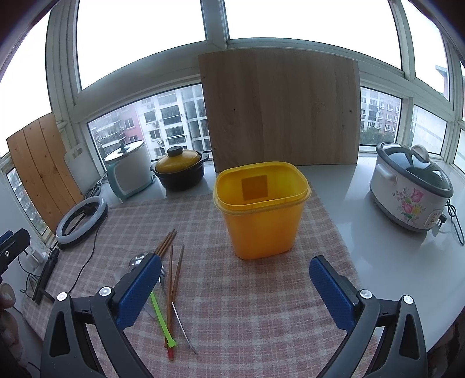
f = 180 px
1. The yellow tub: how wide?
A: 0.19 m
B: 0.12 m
B
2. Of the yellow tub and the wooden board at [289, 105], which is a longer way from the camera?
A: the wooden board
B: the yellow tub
A
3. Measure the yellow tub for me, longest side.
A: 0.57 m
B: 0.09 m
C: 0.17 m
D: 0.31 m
C
